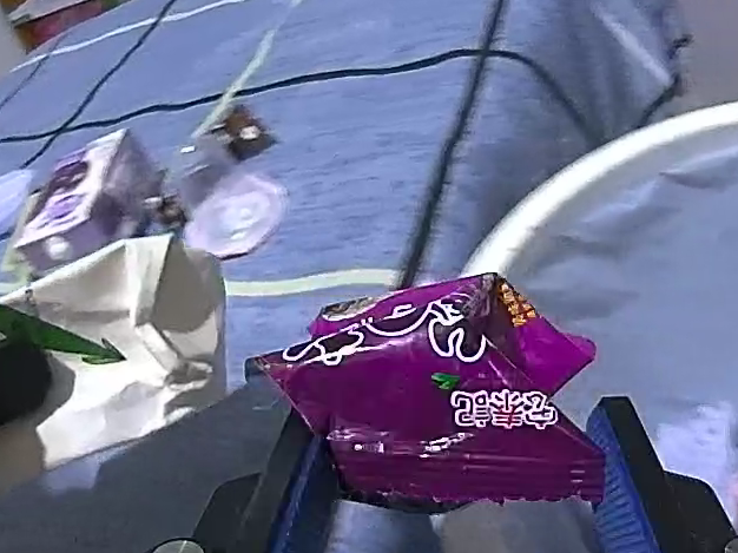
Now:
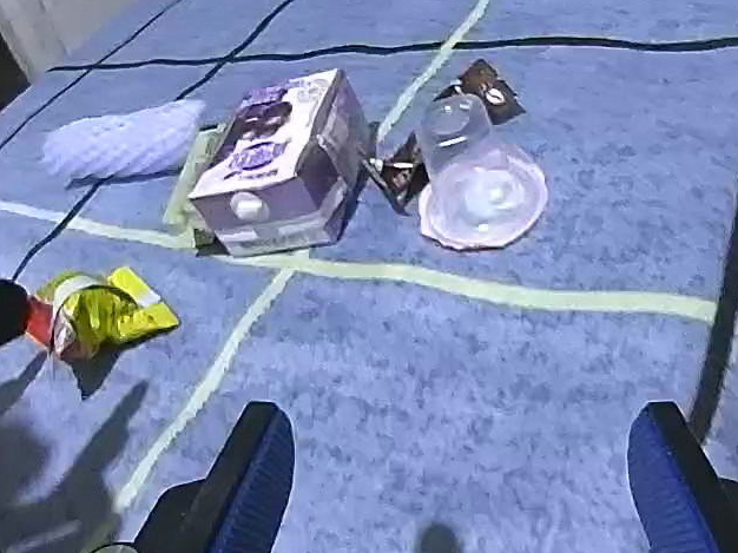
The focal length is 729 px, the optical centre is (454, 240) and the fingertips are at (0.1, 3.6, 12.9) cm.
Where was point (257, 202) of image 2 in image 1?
[64, 243]
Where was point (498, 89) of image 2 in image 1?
[251, 126]
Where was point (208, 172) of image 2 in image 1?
[28, 225]
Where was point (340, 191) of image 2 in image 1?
[128, 227]
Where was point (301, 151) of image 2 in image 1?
[93, 199]
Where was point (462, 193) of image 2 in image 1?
[221, 215]
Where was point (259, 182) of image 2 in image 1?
[63, 227]
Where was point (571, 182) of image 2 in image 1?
[303, 193]
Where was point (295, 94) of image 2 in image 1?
[93, 154]
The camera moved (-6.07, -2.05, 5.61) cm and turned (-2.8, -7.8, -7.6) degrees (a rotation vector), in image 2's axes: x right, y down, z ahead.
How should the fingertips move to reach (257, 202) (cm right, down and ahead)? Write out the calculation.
Match in image 1: (64, 243)
Lens distortion: too large to triangulate
Depth ≈ 26.0 cm
Right of the camera ≈ -7.2 cm
Down from the camera ≈ -1.4 cm
Offset = (right, down, depth) − fingertips = (-7.2, -1.4, 26.0) − (0.1, 3.6, 12.9) = (-7.3, -5.0, 13.1) cm
Between the fingers? no
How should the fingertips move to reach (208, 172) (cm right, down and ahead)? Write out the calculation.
Match in image 1: (28, 225)
Lens distortion: too large to triangulate
Depth ≈ 27.2 cm
Right of the camera ≈ -9.6 cm
Down from the camera ≈ -2.6 cm
Offset = (right, down, depth) − fingertips = (-9.6, -2.6, 27.2) − (0.1, 3.6, 12.9) = (-9.7, -6.2, 14.3) cm
Between the fingers? no
